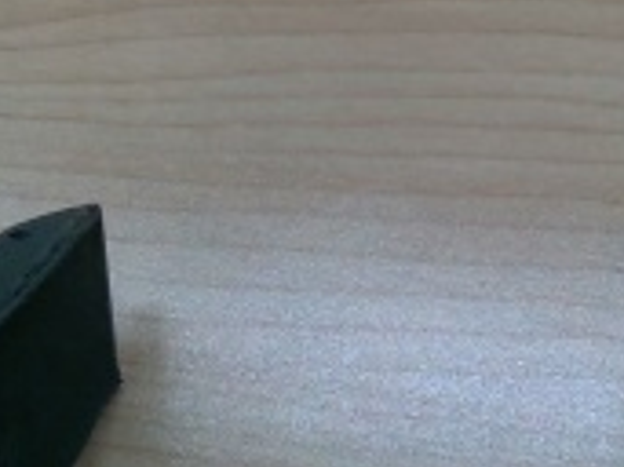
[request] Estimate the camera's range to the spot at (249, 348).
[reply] Roughly 10.7 centimeters.
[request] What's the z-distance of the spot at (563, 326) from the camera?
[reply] It's roughly 10.6 centimeters from the lens.
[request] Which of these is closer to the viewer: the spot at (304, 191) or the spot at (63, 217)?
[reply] the spot at (63, 217)
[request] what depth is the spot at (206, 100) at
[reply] Its depth is about 12.4 centimeters.
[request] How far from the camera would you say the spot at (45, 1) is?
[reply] About 13.4 centimeters from the camera.
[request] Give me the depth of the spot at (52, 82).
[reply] Depth: 12.7 centimeters.
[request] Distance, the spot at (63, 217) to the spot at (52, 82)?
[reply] I'd say 4.9 centimeters.
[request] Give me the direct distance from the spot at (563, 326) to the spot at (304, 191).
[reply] It comes to 4.1 centimeters.
